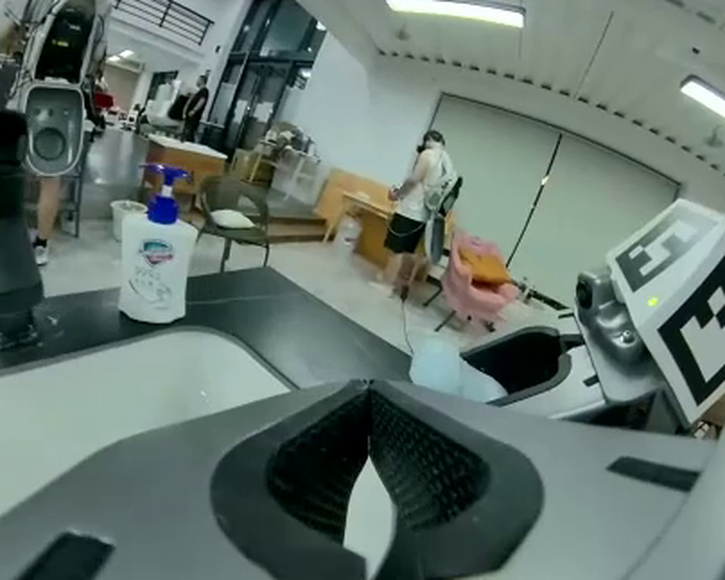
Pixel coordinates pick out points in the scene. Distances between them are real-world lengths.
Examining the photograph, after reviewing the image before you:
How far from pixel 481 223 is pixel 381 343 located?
327.7 centimetres

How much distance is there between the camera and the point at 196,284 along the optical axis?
35.9 centimetres

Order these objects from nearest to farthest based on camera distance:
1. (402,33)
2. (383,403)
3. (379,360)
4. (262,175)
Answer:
(383,403) → (379,360) → (402,33) → (262,175)

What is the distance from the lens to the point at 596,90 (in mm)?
1901

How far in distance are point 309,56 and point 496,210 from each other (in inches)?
166.46

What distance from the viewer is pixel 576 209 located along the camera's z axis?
2.671 metres

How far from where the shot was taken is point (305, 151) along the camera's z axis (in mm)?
3527

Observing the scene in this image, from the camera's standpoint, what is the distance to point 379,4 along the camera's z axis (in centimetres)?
189.6

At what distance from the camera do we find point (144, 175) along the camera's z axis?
1802mm

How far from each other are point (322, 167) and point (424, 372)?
4.198 meters

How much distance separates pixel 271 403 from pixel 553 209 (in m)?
3.721

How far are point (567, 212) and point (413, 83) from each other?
2.678m

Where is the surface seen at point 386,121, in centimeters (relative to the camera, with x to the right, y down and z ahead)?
(34.3, -236.2, 332.9)

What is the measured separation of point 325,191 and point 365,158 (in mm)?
776

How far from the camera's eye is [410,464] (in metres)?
0.088

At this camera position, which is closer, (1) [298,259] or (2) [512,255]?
(1) [298,259]

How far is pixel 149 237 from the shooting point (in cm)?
21.6

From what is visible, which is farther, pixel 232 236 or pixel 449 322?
pixel 449 322

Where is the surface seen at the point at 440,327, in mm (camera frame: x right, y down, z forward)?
(737, 368, 2533)

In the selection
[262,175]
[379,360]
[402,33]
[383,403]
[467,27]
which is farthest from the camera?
[262,175]

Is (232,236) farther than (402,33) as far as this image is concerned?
No

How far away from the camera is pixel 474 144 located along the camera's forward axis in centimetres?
298.6

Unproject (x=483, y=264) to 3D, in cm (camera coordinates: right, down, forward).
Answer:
(112.7, -21.4, 238.4)
